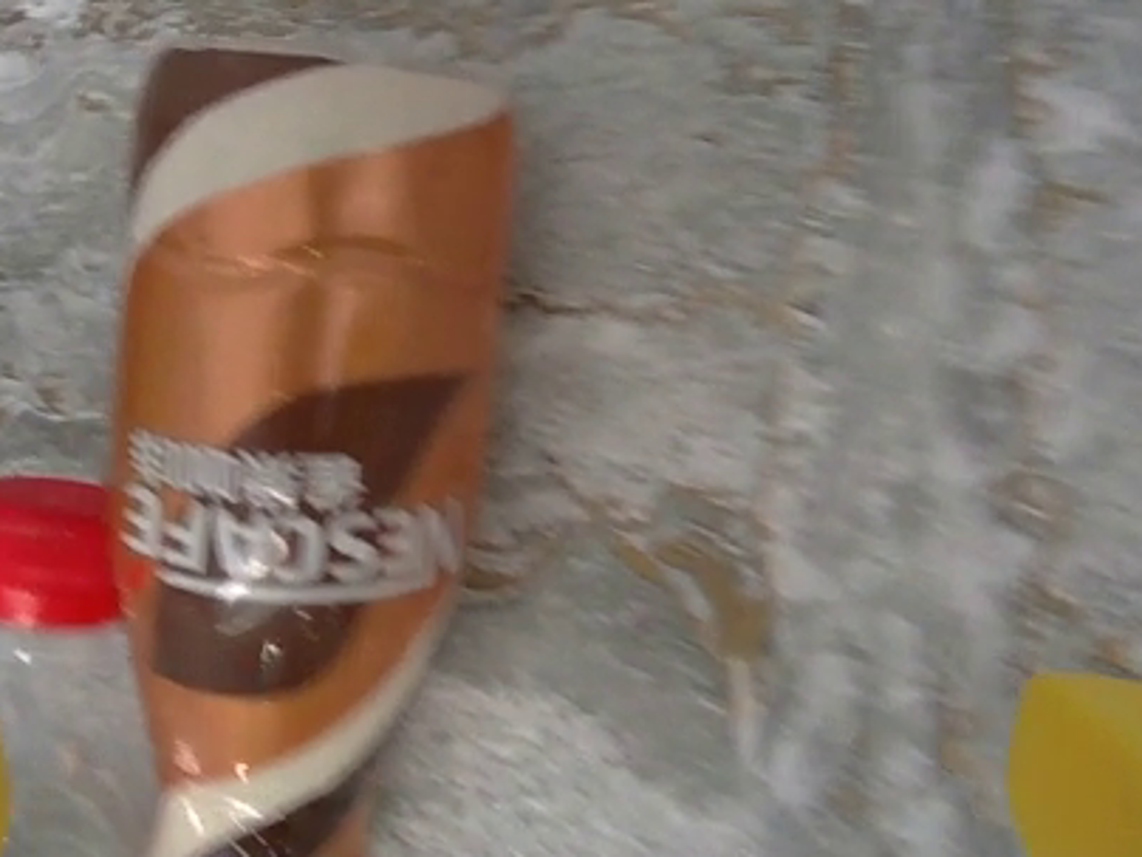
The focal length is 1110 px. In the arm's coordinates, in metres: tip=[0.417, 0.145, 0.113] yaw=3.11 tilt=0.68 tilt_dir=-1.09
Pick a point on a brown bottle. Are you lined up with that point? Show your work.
Brown bottle: at (315, 202)
Where the gripper would land if it went straight down: (721, 603)
Error right in the picture ≈ -0.039 m
Error up in the picture ≈ 0.058 m
Picture right, in the arm's axes = (cos(yaw), sin(yaw)) = (cos(3.11), sin(3.11)) = (-1.000, 0.032)
Picture up, in the arm's axes = (-sin(yaw), cos(yaw)) = (-0.032, -1.000)
Move = error right × picture right + error up × picture up = -0.039 × (-1.000, 0.032) + 0.058 × (-0.032, -1.000) = (0.037, -0.059) m
Target = tip + move = (0.417, 0.145) + (0.037, -0.059) = (0.454, 0.086) m
Length of the move = √(0.037² + (-0.059)²) = 0.070 m
Lined up (within 0.02 m)? 0.070 ≥ 0.02, so no
